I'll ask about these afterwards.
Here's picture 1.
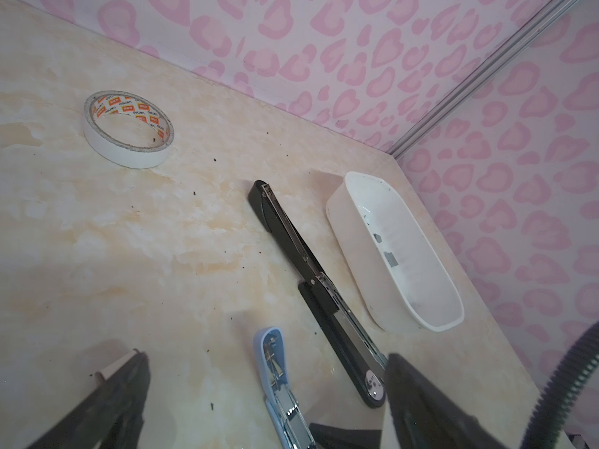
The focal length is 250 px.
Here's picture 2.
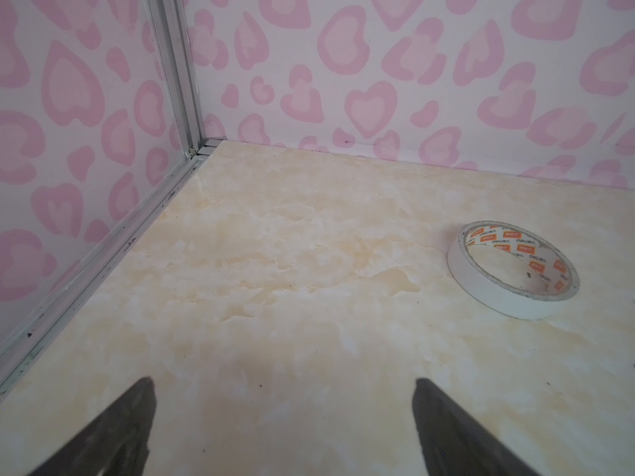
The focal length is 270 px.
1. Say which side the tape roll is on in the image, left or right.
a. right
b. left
a
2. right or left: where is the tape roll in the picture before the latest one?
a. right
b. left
b
